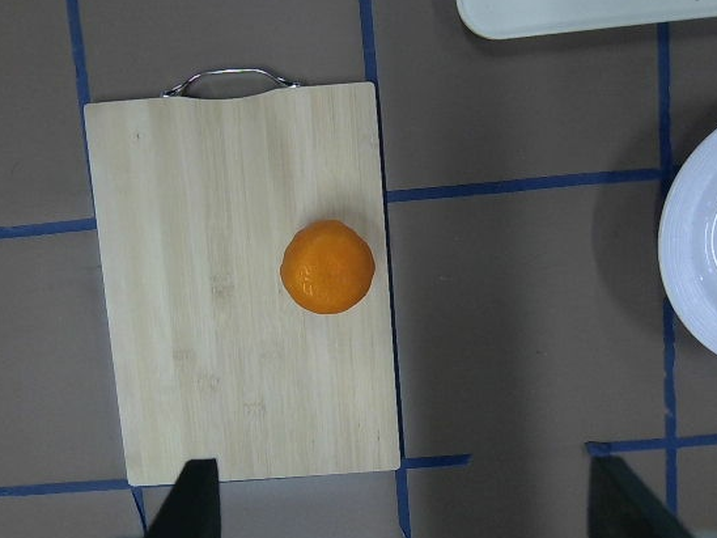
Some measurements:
- how far forward must the claw go to be level with the orange @ (329, 261)
- ~289 millimeters.
- For the orange @ (329, 261), what's the left/right correction for the gripper?
- 31 millimeters left.
- In the image seen by the wrist camera, must the arm shift upward or downward to aim at the orange @ (329, 261)?
- Up.
